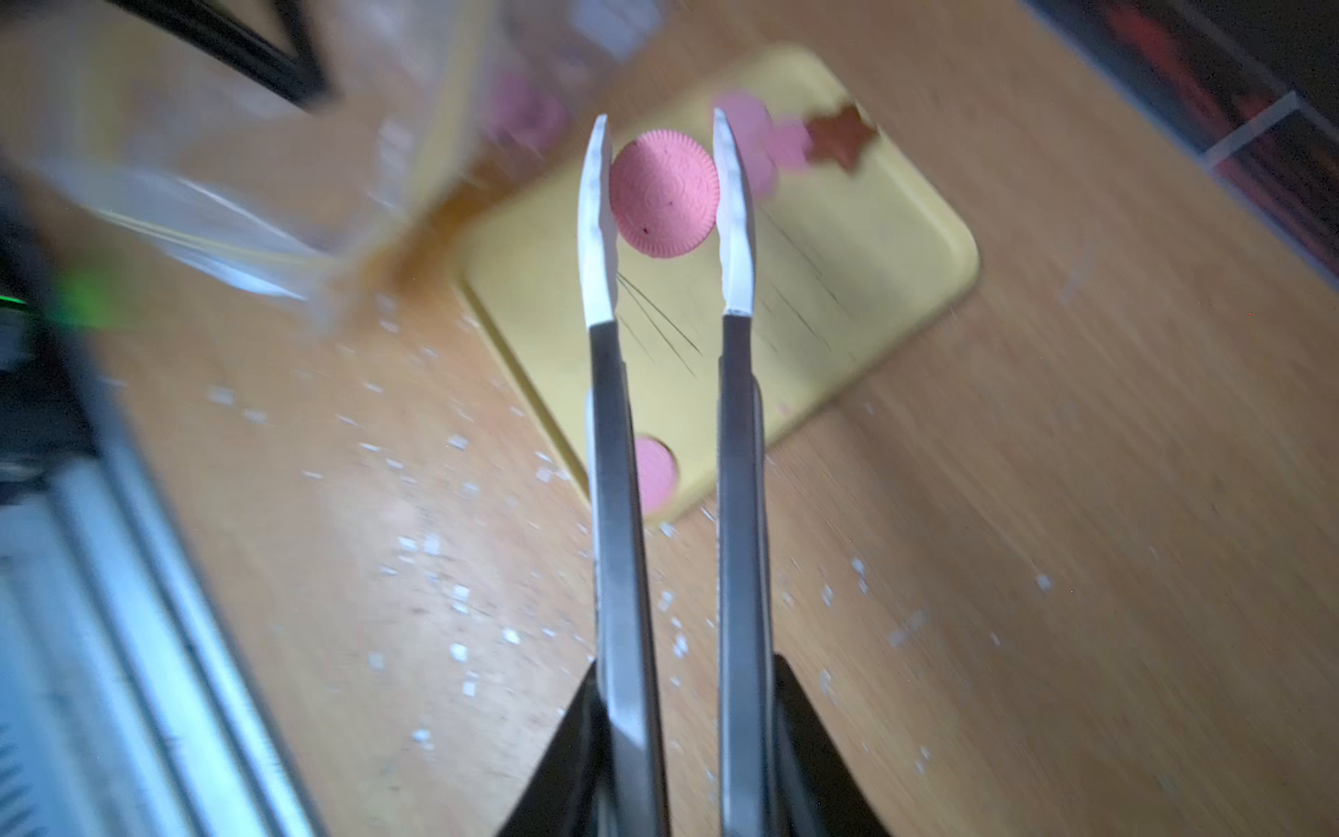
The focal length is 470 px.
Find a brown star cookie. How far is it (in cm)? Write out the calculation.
Pixel: (839, 132)
Edges: (810, 118), (861, 151)
Span in the image = sqrt((861 - 810)**2 + (151 - 118)**2) = 61 px
Physical span ~ 4.4 cm
Depth = focal length * physical span / span in the image = 470 * 4.4 / 61 = 33.9 cm
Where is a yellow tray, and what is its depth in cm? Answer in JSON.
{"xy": [867, 251], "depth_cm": 32.7}
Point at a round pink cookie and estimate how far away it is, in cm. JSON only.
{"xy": [657, 472], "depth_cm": 28.6}
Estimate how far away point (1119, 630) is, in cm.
27.3
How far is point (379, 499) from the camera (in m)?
0.28
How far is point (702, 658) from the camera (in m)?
0.26
